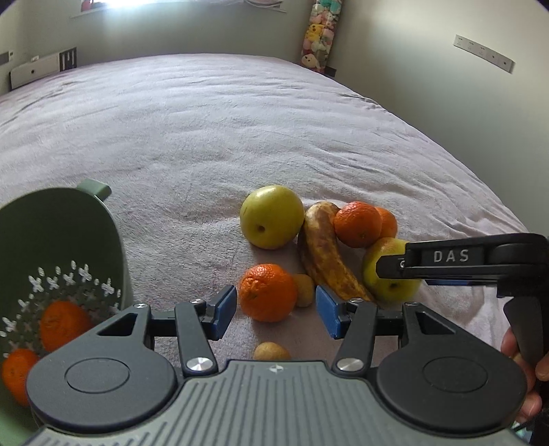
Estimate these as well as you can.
Question: Could you estimate how far the sage-green plastic colander located at column 113, row 240 is from the camera? Reply in plain English.
Answer: About 14.1 cm.

Question: How much distance separates the camera from the dimpled orange mandarin located at column 268, row 292? Reply in plain English.
Answer: The depth is 18.0 cm.

Question: Please tell me the depth of pixel column 389, row 299 as seen from the camera. Reply in plain English.
Answer: 21.0 cm.

Question: For this photo, is pixel column 478, row 357 or pixel column 94, row 93 closer to the camera? Reply in plain English.
Answer: Closer: pixel column 478, row 357

Question: Guess how far pixel column 343, row 83 is from the lens. Reply in plain English.
Answer: The depth is 199.8 cm.

Question: Taking 60 cm as the threshold, is pixel column 61, row 158 beyond it from the camera? Yes or no?
Answer: No

Question: For this image, determine the depth of pixel column 199, row 21. Reply in plain English.
Answer: It's 149.6 cm away.

